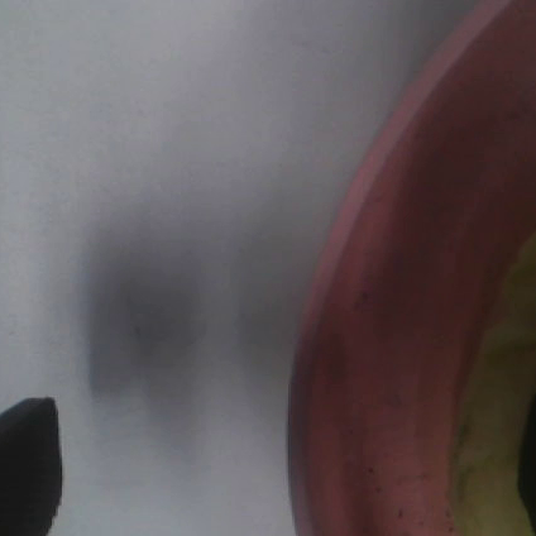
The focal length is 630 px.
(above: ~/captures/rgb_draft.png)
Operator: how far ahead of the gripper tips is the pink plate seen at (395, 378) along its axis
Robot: 0.9 cm
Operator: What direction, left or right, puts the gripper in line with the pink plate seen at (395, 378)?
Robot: right
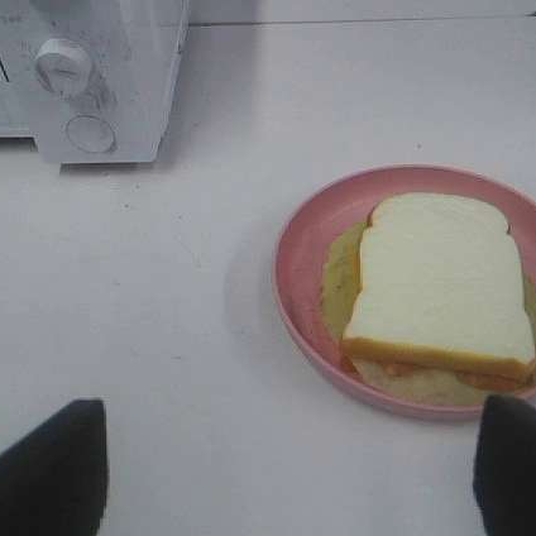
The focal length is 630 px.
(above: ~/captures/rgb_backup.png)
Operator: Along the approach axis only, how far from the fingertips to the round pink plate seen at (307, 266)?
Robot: 31.9 cm
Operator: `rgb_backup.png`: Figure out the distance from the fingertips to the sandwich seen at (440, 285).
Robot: 28.0 cm
